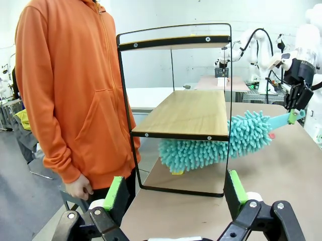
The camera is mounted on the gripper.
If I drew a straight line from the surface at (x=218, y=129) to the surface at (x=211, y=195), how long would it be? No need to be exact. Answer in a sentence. That's roughly 16 centimeters.
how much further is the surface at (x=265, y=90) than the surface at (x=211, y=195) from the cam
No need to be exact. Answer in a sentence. The gap is 139 centimeters.
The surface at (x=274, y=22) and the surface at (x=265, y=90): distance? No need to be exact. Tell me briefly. Best guess: 202 centimeters.
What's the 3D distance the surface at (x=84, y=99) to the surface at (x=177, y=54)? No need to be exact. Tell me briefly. About 325 centimeters apart.
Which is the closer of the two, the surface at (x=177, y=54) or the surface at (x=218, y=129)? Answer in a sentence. I'd say the surface at (x=218, y=129).
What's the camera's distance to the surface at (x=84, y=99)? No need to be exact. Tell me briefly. 51 centimeters.
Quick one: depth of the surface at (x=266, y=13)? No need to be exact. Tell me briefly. Looks like 253 centimeters.
